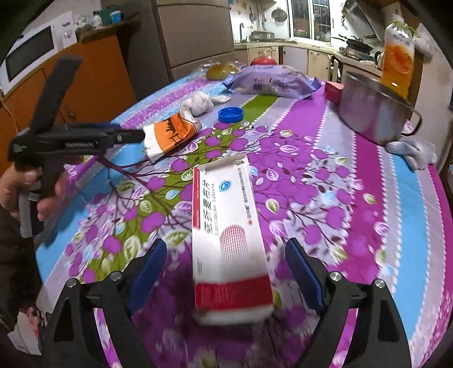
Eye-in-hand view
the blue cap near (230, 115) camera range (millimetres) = 261
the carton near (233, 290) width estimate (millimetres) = 49
